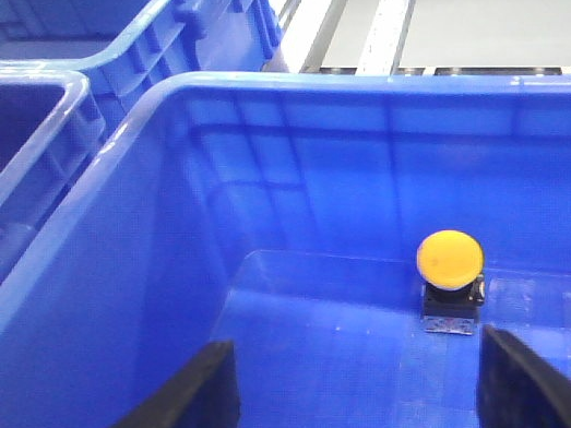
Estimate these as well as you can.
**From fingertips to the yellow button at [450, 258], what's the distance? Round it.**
roughly 19 cm

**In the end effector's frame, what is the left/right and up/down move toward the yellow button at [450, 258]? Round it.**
right 6 cm; down 5 cm

